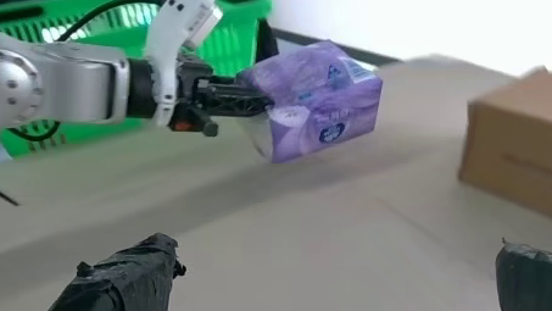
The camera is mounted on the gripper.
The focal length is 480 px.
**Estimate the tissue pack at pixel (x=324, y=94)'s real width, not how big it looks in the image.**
11.0 centimetres

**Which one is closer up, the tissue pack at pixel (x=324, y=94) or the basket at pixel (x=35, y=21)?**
the tissue pack

